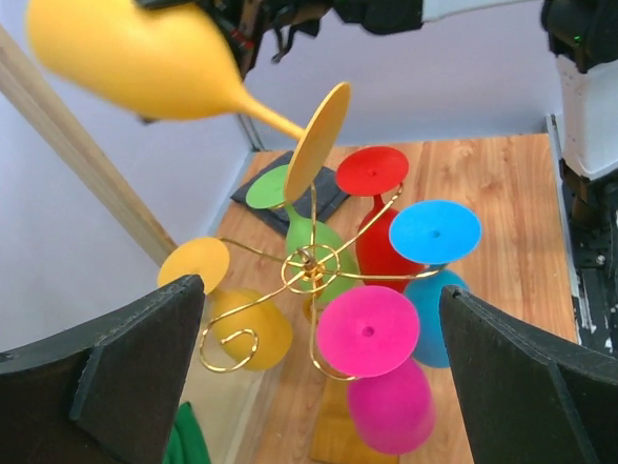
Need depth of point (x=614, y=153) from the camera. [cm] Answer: around 55.2 cm
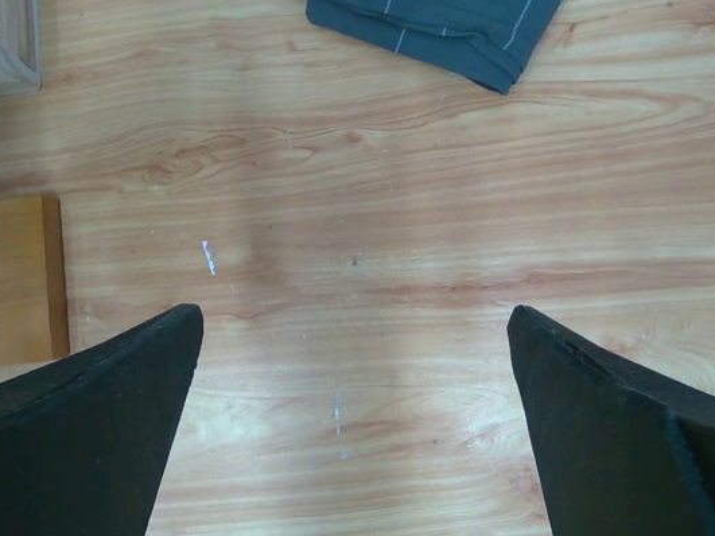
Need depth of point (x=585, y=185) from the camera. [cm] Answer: around 35.2 cm
